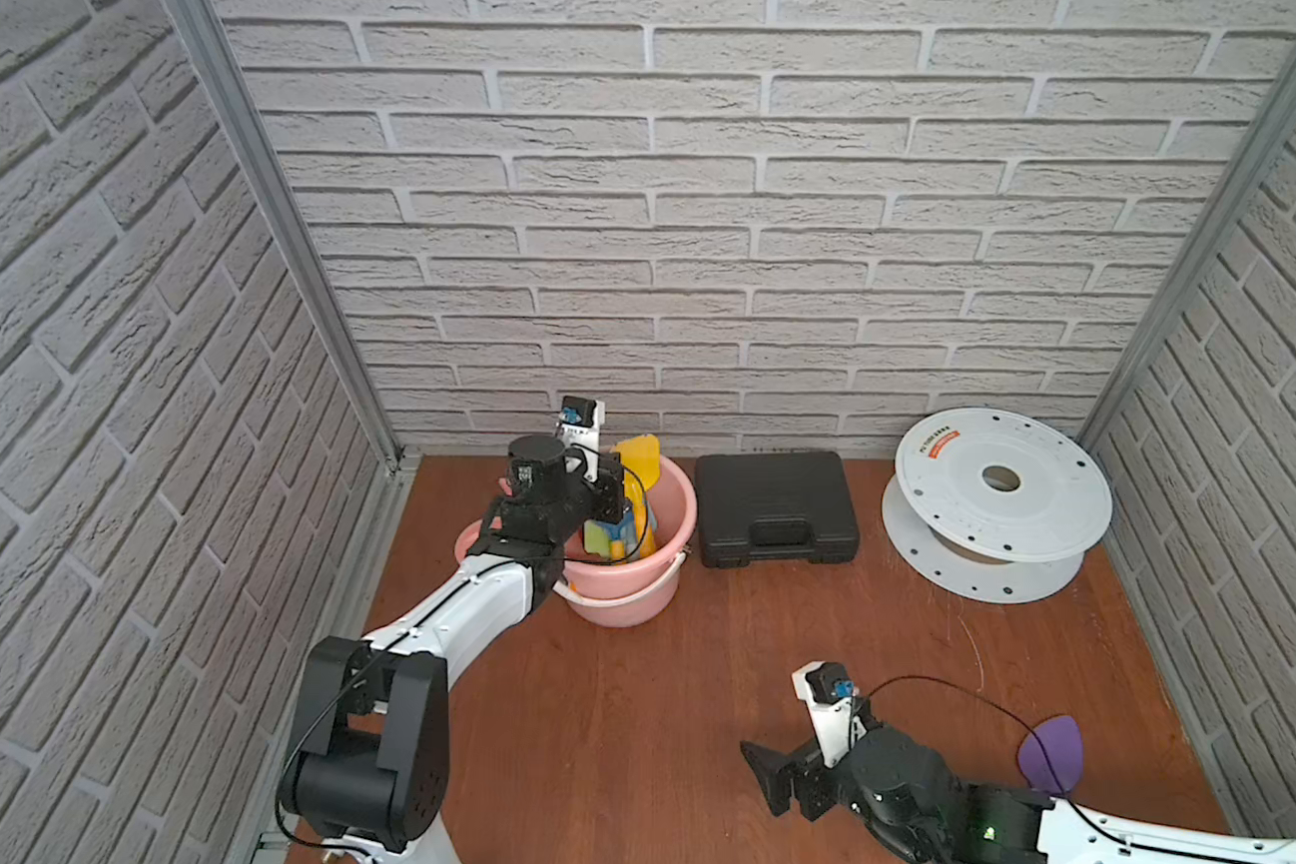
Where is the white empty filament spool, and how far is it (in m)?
(1000, 506), 1.038 m
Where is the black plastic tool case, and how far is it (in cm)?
(785, 503), 110.2 cm
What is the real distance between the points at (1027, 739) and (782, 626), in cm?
34.1
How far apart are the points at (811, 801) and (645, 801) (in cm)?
26.4
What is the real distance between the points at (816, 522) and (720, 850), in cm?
46.7
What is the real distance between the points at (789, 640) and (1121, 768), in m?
0.44
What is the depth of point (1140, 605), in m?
1.10
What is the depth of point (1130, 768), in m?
0.90
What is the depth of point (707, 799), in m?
0.87
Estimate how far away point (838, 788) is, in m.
0.67
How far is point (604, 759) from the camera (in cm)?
90.7
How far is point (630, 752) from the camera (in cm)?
91.3
